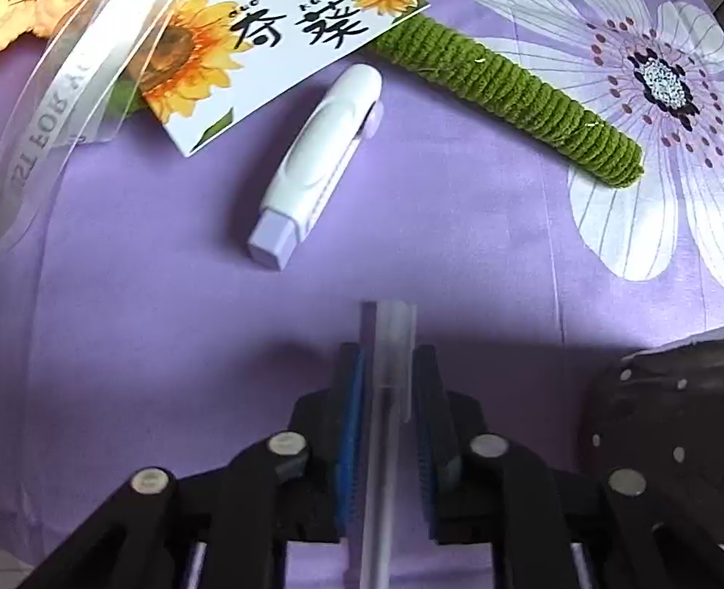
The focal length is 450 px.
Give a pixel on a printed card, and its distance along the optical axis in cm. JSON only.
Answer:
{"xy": [275, 23], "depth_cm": 14.1}

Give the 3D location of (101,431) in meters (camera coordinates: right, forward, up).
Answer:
(-0.089, 0.130, -0.049)

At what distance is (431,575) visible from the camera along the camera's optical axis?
0.128 m

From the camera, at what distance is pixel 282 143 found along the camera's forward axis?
159mm

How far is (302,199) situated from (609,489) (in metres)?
0.110

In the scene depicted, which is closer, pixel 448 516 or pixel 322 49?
pixel 448 516

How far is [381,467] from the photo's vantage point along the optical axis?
13.4 cm

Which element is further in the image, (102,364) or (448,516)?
(102,364)

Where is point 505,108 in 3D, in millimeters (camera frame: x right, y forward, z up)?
(55, 157, 71)

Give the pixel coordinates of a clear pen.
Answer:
[381, 470]

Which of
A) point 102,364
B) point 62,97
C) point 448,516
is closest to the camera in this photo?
point 448,516

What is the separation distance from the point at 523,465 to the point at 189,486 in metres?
0.063

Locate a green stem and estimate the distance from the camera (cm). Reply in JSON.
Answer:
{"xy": [509, 97], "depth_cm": 15.3}

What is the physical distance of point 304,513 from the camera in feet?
0.240

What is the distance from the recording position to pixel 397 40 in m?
0.152

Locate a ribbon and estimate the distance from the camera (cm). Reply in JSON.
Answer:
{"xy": [56, 104], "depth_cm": 11.3}

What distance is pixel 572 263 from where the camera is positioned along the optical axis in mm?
158

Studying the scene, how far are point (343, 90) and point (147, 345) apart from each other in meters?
0.109

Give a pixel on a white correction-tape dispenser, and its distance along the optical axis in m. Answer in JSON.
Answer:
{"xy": [319, 159], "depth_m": 0.134}

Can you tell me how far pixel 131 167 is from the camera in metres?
0.153

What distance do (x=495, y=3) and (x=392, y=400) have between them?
0.198 metres

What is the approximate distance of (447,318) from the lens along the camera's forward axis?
5.88 inches
